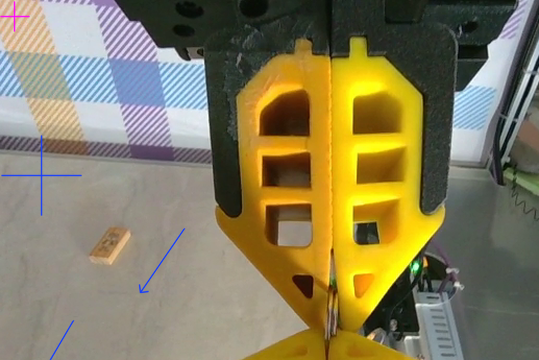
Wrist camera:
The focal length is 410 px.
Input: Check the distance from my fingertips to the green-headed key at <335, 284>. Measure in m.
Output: 0.016 m
